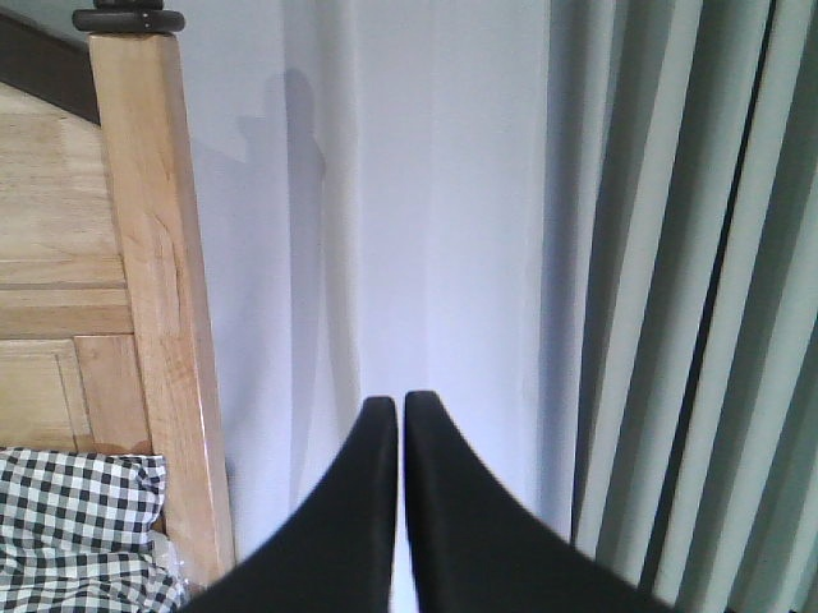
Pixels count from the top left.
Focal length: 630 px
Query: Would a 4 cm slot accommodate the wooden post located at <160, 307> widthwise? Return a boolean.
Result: false
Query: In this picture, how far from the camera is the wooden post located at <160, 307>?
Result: 64.9 cm
